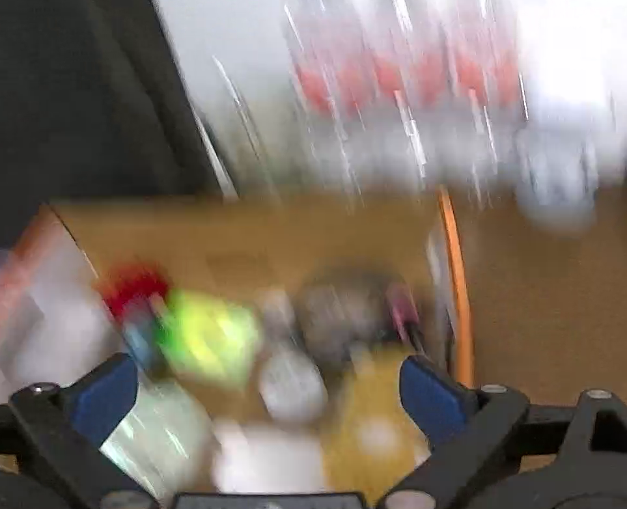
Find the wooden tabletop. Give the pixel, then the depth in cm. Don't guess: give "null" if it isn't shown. (594,299), 32.0 cm
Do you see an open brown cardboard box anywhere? Yes
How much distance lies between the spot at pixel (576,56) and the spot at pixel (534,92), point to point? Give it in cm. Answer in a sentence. It's about 6.3 cm.
